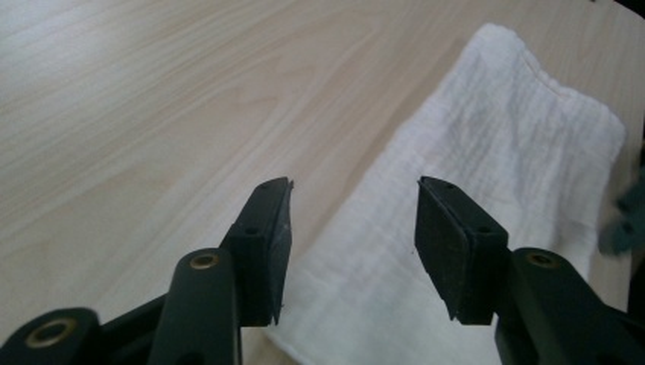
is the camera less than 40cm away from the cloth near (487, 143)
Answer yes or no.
yes
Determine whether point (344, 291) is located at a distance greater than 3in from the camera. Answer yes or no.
yes
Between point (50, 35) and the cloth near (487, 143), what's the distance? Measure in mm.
277mm
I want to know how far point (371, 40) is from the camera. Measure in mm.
255mm
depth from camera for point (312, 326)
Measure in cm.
14.8cm
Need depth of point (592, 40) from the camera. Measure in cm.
34.2cm
